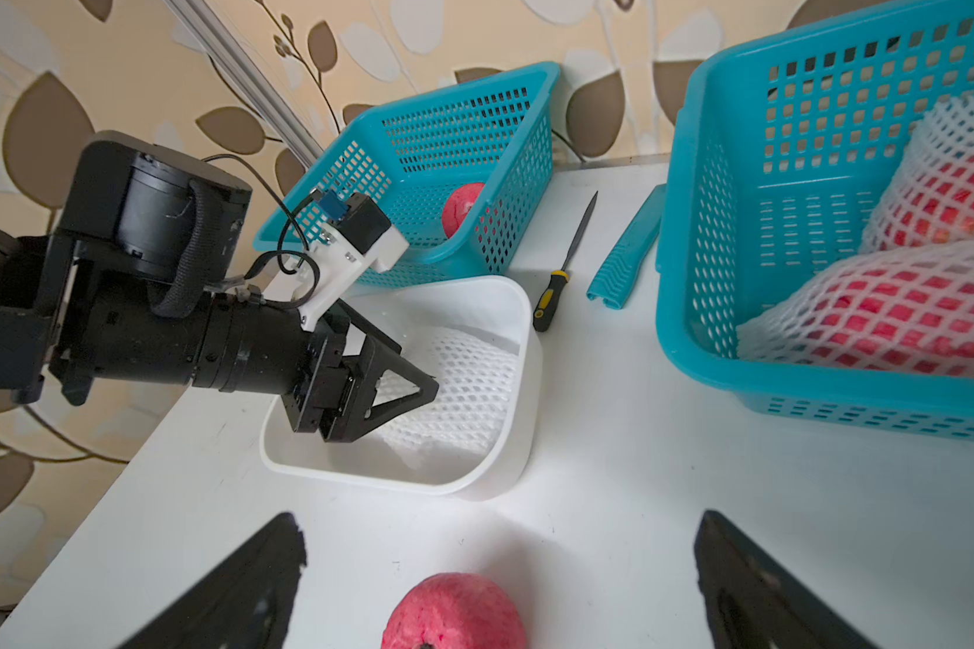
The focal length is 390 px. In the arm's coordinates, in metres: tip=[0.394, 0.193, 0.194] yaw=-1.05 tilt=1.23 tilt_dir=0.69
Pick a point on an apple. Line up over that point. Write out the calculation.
Apple: at (453, 628)
Spot straight below the gripper: (628, 624)
Error right in the image ≈ -0.076 m
Error up in the image ≈ -0.005 m
Image right, in the arm's axes = (cos(yaw), sin(yaw)) = (cos(-1.05), sin(-1.05)) = (0.498, -0.867)
Image up, in the arm's axes = (-sin(yaw), cos(yaw)) = (0.867, 0.498)
Move = error right · image right + error up · image up = -0.076 · (0.498, -0.867) + (-0.005) · (0.867, 0.498) = (-0.042, 0.063) m
Goal = tip + move = (0.394, 0.193) + (-0.042, 0.063) = (0.352, 0.256) m
Distance to move = √((-0.042)² + 0.063²) = 0.076 m
Lined up before the move (within 0.02 m)? 0.076 ≥ 0.02, so no
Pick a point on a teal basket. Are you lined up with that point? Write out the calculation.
Teal basket: at (804, 108)
Spot straight below the gripper: (628, 624)
Error right in the image ≈ 0.200 m
Error up in the image ≈ 0.276 m
Image right, in the arm's axes = (cos(yaw), sin(yaw)) = (cos(-1.05), sin(-1.05)) = (0.498, -0.867)
Image up, in the arm's axes = (-sin(yaw), cos(yaw)) = (0.867, 0.498)
Move = error right · image right + error up · image up = 0.200 · (0.498, -0.867) + 0.276 · (0.867, 0.498) = (0.339, -0.036) m
Goal = tip + move = (0.394, 0.193) + (0.339, -0.036) = (0.733, 0.157) m
Distance to move = √(0.339² + (-0.036)²) = 0.341 m
Lined up (within 0.02 m)? 0.341 ≥ 0.02, so no
